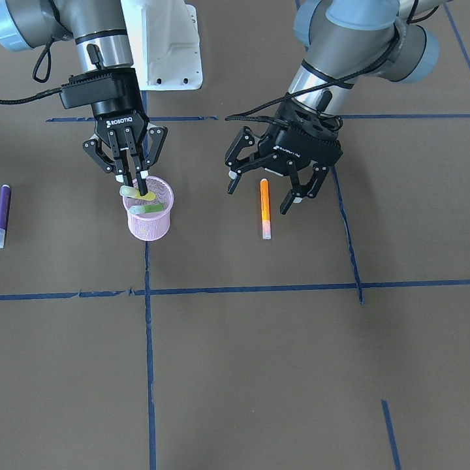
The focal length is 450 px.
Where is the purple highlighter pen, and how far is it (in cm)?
(4, 207), 88.3 cm
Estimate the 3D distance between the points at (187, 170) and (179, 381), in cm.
42.4
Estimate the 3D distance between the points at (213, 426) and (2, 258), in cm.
48.6
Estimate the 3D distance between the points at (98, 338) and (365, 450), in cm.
48.0
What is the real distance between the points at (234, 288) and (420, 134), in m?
0.573
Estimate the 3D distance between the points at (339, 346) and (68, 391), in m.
0.481
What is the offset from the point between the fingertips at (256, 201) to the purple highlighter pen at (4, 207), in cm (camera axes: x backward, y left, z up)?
-16.0, 46.6, 0.0
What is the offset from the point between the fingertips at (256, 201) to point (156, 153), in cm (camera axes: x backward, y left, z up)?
5.4, 15.7, 6.7
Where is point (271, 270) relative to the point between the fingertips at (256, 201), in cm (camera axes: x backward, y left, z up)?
-13.8, -5.2, -12.1
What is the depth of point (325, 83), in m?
0.574
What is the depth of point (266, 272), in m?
0.858
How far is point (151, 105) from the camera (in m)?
1.014
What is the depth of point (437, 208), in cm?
93.1
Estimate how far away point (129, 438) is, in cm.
73.3
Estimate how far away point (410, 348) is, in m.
0.812
